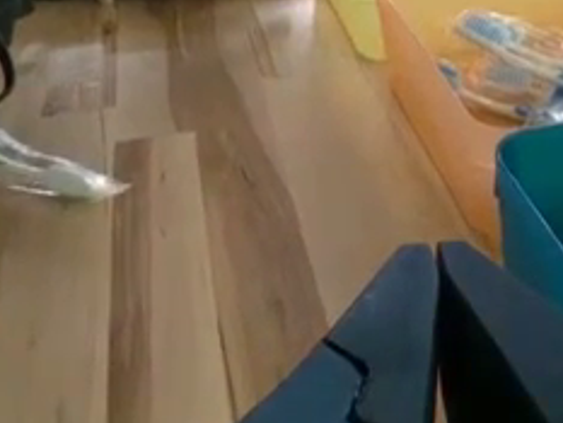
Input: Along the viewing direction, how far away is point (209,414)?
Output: The camera is 29.9 cm from point (209,414).
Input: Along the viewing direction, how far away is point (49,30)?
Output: The camera is 56.9 cm from point (49,30).
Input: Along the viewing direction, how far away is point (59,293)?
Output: The camera is 35.7 cm from point (59,293).
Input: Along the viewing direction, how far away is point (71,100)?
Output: The camera is 48.9 cm from point (71,100).
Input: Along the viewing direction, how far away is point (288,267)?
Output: The camera is 35.7 cm from point (288,267).
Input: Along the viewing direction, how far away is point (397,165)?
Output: The camera is 41.1 cm from point (397,165).
